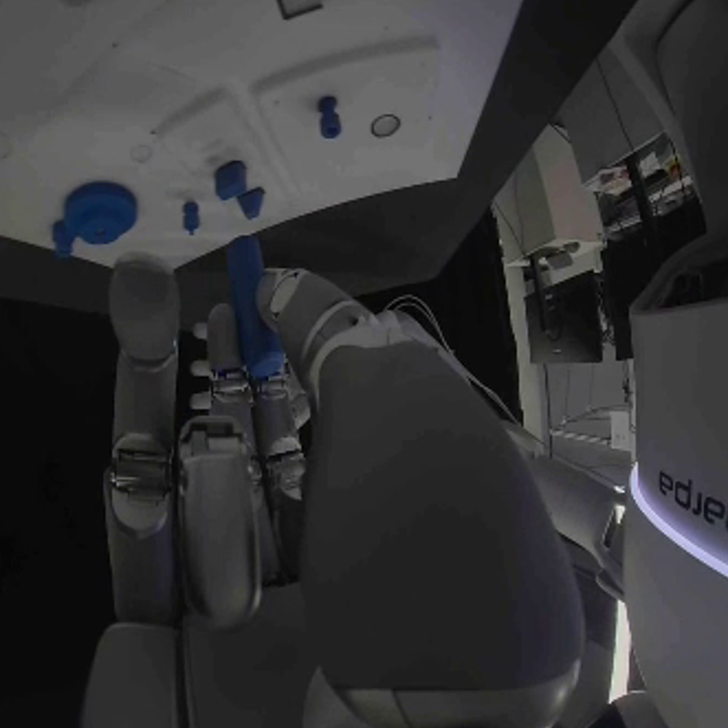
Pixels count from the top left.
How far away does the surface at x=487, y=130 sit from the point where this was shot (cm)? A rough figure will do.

23

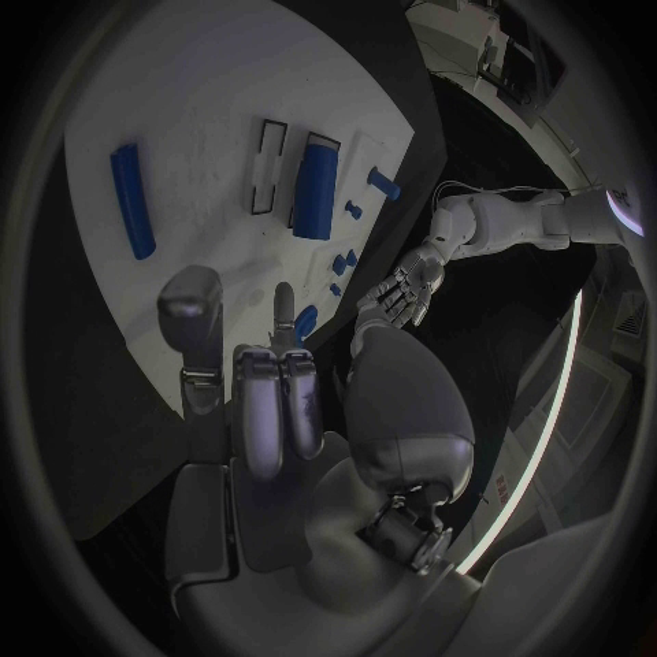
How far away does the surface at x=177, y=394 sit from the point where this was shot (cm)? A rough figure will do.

16

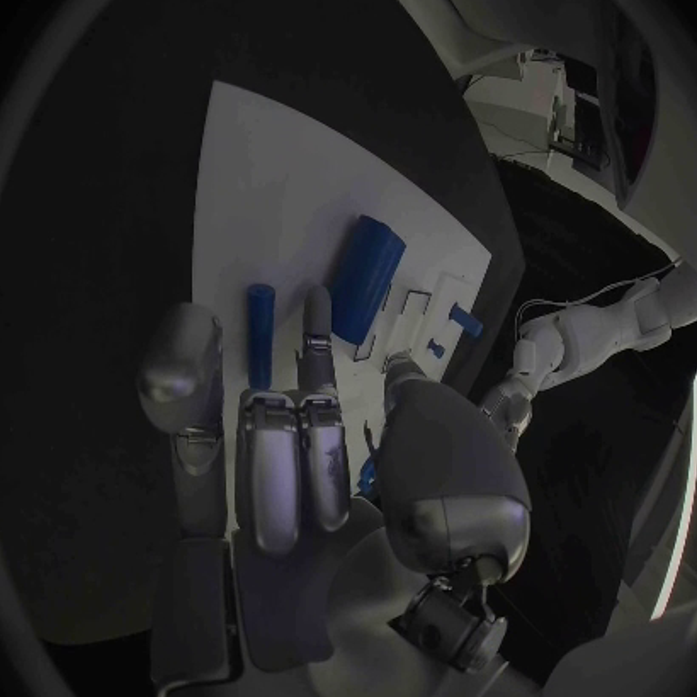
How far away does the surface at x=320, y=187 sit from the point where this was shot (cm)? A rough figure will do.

12

